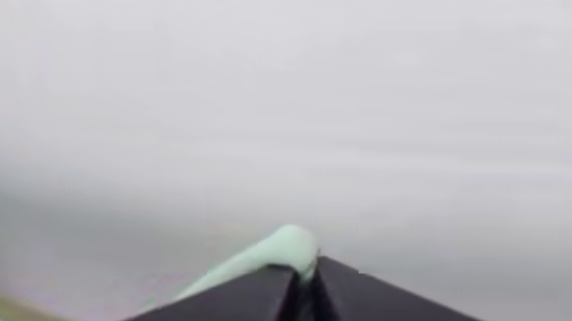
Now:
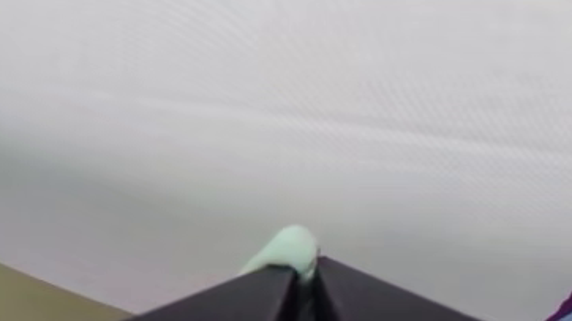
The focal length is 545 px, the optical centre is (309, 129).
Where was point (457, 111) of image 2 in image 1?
[495, 131]
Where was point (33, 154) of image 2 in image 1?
[71, 202]
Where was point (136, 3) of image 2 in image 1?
[160, 48]
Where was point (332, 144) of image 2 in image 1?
[372, 174]
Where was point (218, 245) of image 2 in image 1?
hidden
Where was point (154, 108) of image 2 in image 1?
[188, 150]
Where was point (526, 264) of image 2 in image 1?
out of view
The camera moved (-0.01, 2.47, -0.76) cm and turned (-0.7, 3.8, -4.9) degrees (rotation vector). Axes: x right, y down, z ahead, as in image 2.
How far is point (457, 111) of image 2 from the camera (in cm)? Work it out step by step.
Match in image 1: (495, 131)
Lens distortion: too large to triangulate
Estimated depth ≈ 46.5 cm
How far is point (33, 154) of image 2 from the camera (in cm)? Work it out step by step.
Match in image 1: (71, 202)
Lens distortion: too large to triangulate
Estimated depth ≈ 60.4 cm
